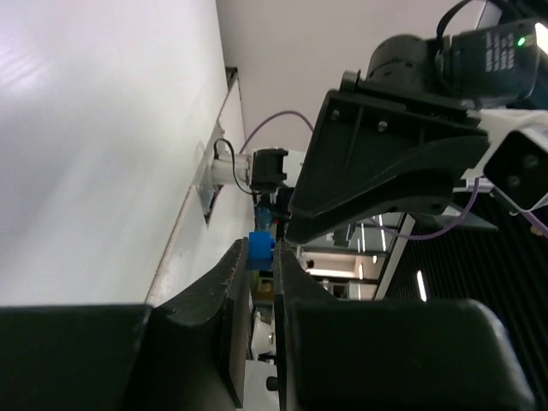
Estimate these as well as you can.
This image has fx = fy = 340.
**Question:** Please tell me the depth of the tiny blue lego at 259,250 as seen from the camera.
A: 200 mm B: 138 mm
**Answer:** B

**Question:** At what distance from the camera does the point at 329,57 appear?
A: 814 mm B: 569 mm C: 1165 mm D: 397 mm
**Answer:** A

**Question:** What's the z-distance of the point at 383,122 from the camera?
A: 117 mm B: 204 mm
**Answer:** B

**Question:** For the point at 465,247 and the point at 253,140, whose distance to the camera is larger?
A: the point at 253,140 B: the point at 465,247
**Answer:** B

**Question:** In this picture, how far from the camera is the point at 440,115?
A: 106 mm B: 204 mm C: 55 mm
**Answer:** B

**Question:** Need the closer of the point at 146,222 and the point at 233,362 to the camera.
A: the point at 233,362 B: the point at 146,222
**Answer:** A

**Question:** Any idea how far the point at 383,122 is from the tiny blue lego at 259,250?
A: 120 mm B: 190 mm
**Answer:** A

